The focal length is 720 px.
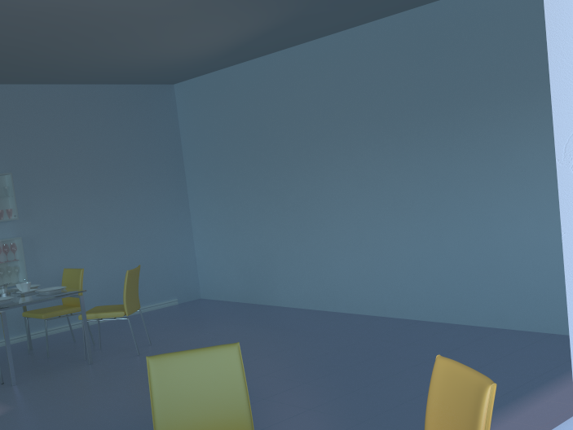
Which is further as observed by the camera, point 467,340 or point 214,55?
point 214,55

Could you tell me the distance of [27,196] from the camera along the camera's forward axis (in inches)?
279

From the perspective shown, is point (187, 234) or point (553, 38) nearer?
point (553, 38)

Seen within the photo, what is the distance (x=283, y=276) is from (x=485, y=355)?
290 centimetres

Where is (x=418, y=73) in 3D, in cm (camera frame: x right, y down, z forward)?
(104, -111, 582)

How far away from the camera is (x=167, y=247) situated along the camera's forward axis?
818 cm

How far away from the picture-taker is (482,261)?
5.41 metres

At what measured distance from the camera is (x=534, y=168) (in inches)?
200

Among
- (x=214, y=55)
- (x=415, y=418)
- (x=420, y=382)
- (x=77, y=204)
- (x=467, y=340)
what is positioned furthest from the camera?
(x=77, y=204)

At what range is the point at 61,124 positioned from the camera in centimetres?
737

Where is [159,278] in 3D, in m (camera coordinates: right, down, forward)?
(-1.43, 0.71, 8.08)

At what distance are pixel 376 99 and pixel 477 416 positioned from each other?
178 inches

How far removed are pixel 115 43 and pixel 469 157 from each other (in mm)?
2897

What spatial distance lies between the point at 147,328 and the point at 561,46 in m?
5.94

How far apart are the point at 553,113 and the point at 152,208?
6.88m

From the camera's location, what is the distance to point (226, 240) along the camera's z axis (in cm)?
792

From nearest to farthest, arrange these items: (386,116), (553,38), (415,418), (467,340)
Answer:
1. (553,38)
2. (415,418)
3. (467,340)
4. (386,116)

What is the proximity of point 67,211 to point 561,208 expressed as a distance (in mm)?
6505

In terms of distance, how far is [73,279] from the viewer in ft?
21.1

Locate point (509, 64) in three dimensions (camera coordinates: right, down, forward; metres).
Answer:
(1.58, -1.06, 5.23)

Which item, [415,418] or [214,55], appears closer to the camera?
[415,418]

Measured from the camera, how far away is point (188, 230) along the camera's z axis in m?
8.38

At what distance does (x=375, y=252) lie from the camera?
6.23 m
